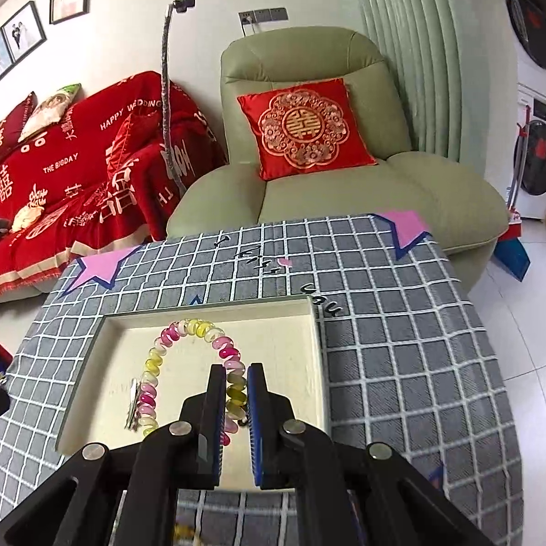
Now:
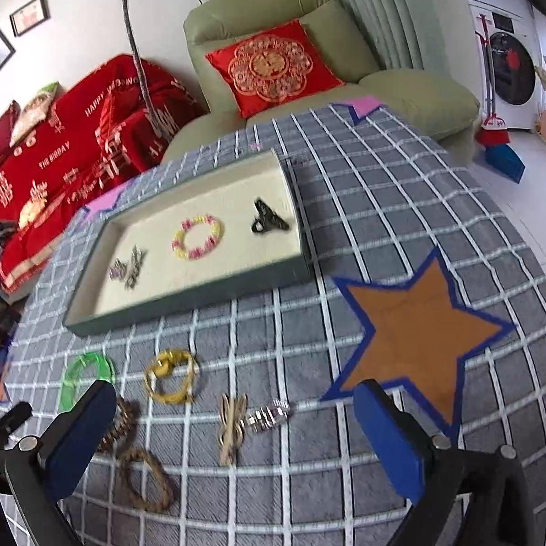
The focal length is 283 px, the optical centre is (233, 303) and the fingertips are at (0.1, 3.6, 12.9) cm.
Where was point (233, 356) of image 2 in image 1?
out of view
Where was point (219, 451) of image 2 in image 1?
out of view
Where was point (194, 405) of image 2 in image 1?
out of view
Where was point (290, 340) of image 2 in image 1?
[292, 544]
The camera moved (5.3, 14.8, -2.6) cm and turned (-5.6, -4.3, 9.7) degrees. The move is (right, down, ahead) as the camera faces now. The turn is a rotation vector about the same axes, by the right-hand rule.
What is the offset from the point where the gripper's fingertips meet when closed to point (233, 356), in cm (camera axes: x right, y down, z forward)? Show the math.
In image 1: out of view, so can't triangulate
Depth by eye ≈ 22.5 cm
Right of the camera = (x − centre x) × depth / focal length = (233 − 233) × 22.5 / 283 = 0.0 cm
Down from the camera = (y − centre y) × depth / focal length = (356 − 303) × 22.5 / 283 = 4.2 cm
Offset = (right, down, depth) − fingertips = (0.0, 4.2, 22.5) − (0.1, 3.6, 12.9) = (-0.1, 0.6, 9.6) cm
Is that point where the fingertips would close? no
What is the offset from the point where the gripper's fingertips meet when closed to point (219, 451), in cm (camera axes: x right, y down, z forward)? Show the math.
In image 1: out of view, so can't triangulate
Depth by eye ≈ 18.5 cm
Right of the camera ≈ -1.0 cm
Down from the camera ≈ 10.8 cm
Offset = (right, down, depth) − fingertips = (-1.0, 10.8, 18.5) − (0.1, 3.6, 12.9) = (-1.1, 7.2, 5.6) cm
Is that point where the fingertips would close? no
